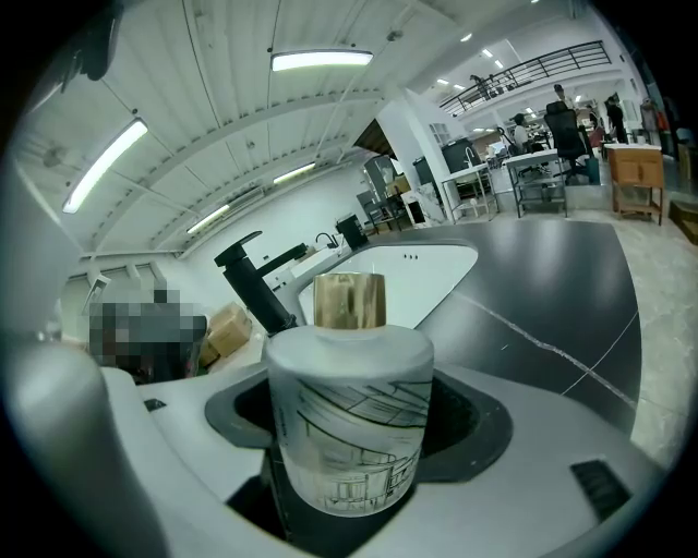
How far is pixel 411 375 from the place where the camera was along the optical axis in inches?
2.83

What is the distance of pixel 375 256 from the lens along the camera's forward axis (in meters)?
0.503

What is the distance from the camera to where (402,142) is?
287.1 cm

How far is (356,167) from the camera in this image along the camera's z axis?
531.2cm

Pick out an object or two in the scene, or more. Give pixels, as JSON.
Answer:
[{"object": "frosted bottle", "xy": [349, 420]}]

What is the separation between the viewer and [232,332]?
7.635 feet

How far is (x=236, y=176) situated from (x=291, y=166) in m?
1.424

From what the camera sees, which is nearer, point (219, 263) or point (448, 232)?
point (219, 263)

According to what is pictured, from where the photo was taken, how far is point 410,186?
3353 millimetres

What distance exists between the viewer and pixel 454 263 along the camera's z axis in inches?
9.30

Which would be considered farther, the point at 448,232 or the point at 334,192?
the point at 334,192

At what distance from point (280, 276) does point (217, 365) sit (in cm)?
339.3

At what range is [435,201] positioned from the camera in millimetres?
2748

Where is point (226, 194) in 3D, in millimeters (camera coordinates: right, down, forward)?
(-2815, -1931, 2906)

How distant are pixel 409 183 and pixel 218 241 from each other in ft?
18.254

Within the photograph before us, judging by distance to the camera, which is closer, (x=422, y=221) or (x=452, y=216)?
(x=452, y=216)

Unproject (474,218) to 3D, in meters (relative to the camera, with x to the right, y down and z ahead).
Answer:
(2.042, -1.032, 2.262)

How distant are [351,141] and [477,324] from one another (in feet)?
16.948
